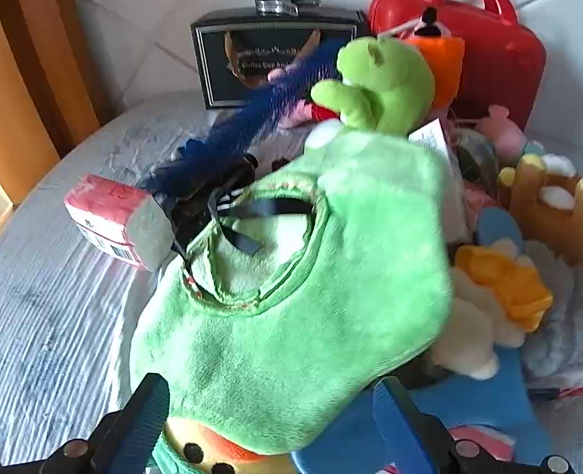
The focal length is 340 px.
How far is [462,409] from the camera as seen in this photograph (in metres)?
0.167

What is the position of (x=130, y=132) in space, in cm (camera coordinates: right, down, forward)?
(-28.5, -19.9, 55.8)

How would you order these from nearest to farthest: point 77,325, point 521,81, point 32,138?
point 77,325
point 521,81
point 32,138

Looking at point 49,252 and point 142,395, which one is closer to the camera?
point 142,395

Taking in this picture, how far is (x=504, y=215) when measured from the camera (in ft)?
0.817

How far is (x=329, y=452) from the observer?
0.477 ft

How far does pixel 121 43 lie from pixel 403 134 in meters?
0.611

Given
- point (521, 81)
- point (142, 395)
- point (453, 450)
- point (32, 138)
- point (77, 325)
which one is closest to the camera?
point (453, 450)

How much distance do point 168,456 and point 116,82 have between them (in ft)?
2.488

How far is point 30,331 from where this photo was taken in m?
0.285

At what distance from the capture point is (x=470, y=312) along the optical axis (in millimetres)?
170

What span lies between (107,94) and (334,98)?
1.972 feet

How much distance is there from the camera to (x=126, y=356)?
0.900 ft

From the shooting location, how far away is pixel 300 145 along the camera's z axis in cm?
48.4

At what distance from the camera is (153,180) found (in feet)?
1.138

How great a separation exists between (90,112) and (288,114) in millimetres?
504

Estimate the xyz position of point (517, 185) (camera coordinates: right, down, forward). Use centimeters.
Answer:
(20.4, -5.4, 26.1)

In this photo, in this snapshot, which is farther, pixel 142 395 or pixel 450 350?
pixel 450 350

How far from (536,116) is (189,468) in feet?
2.704

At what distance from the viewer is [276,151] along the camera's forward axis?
0.474m

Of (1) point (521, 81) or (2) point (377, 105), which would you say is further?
(1) point (521, 81)

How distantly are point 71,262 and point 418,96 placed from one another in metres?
0.420

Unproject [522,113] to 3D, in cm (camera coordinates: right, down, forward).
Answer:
(37.7, -21.8, 44.5)
